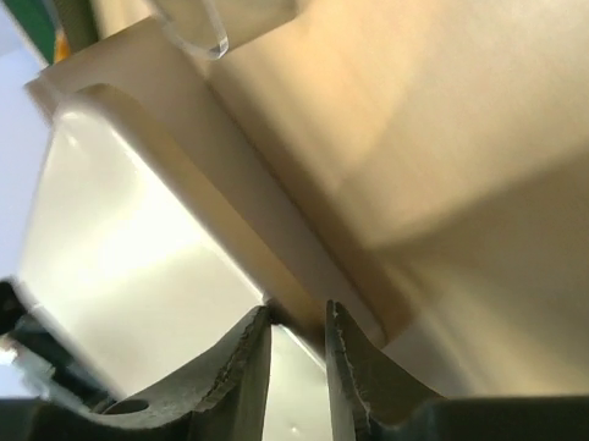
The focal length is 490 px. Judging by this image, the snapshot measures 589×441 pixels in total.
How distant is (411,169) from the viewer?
11.7 centimetres

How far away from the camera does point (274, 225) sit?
19.9 cm

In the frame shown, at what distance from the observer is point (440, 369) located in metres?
0.18

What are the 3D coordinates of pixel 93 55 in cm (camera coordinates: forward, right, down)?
(20.2, -8.1, -6.6)

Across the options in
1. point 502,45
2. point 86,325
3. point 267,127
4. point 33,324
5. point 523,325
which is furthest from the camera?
point 33,324

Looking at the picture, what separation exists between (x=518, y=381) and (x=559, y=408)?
11.9 centimetres

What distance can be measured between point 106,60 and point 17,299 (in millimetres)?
279

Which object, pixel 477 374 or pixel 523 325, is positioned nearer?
pixel 523 325

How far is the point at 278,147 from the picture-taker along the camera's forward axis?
7.09 inches

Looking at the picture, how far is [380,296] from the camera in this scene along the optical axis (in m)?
0.18

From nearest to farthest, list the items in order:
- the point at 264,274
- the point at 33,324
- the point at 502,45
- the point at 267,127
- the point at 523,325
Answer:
the point at 502,45 < the point at 523,325 < the point at 264,274 < the point at 267,127 < the point at 33,324

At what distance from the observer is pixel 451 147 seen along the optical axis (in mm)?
100

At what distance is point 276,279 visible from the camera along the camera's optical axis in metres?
0.15

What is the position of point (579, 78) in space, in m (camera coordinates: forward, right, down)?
(0.069, 0.041, -0.020)

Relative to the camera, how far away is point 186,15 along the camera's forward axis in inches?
5.07

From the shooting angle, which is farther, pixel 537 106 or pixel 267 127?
pixel 267 127

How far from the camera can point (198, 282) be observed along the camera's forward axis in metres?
0.16

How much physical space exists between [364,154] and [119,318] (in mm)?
142

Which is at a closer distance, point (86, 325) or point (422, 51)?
point (422, 51)

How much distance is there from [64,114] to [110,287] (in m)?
0.08

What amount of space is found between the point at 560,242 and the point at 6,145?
936mm

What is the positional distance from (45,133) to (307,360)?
85.7 cm

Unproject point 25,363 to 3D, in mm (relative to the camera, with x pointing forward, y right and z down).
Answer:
(354, -198, 105)
